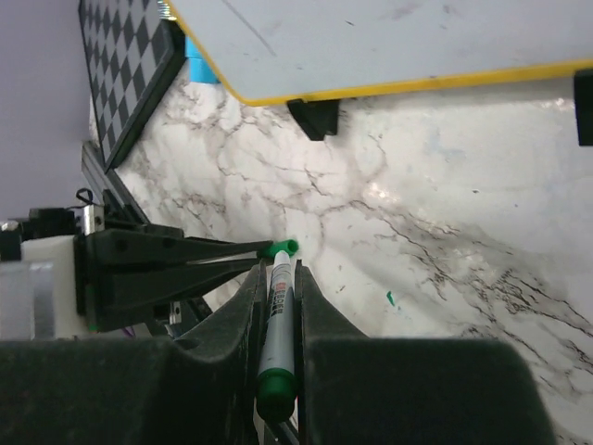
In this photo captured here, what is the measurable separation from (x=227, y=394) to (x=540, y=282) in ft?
0.504

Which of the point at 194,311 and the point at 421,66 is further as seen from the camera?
the point at 194,311

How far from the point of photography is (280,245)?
281mm

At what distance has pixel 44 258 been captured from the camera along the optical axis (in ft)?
0.573

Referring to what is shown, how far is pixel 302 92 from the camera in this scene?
0.723 feet

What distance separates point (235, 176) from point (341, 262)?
14.2cm

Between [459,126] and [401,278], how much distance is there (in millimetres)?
88

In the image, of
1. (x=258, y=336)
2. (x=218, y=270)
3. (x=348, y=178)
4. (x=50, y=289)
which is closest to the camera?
(x=258, y=336)

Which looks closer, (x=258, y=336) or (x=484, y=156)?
(x=258, y=336)

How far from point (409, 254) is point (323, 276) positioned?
7.2 cm

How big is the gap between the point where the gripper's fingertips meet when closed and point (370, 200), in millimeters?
95

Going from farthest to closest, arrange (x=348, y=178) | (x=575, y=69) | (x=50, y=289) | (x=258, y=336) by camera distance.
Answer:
(x=348, y=178), (x=50, y=289), (x=575, y=69), (x=258, y=336)

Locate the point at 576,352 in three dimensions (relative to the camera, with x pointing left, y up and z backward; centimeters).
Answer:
(-11.6, -5.3, -15.0)

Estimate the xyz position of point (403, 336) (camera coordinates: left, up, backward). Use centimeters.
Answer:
(-6.1, -6.5, -21.2)

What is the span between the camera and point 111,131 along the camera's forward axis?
0.541 m

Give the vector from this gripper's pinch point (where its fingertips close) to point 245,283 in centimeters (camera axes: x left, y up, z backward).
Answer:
(1.3, -0.1, 2.1)

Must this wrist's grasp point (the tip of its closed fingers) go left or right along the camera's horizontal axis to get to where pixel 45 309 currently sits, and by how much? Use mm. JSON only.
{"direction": "left", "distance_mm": 111}

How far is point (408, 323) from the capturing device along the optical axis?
0.687 ft

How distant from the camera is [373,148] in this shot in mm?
217

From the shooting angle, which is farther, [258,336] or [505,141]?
[505,141]

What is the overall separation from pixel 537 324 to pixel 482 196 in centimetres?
6.2

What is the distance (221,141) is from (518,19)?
0.270 m

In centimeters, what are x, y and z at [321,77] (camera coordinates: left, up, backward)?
(-1.2, 8.1, -20.1)

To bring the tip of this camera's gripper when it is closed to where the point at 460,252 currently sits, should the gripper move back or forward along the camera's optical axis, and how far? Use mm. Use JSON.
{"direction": "forward", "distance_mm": 34}

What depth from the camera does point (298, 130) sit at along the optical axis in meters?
0.265

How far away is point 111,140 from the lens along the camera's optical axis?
546 mm

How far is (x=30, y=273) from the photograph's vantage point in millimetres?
164
